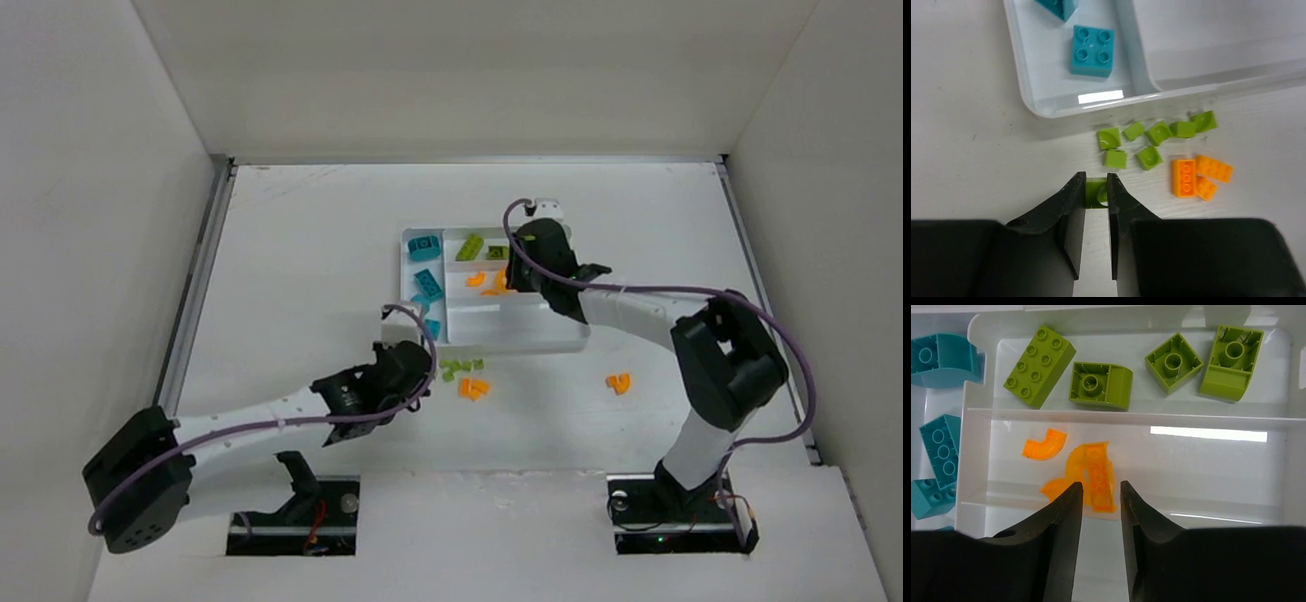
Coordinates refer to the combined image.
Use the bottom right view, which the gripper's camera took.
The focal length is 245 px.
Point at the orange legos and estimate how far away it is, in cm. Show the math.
Location: (1045, 443)
Edges: (1038, 459), (1050, 428)
Apparent size = √((1050 − 1038)² + (459 − 428)²) = 33 px
Physical size ≈ 3.0 cm
Depth = focal length × physical size ÷ apparent size = 245 × 3.0 ÷ 33 = 22.3 cm
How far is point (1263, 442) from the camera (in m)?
0.191
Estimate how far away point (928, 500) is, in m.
0.215
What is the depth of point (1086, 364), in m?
0.194
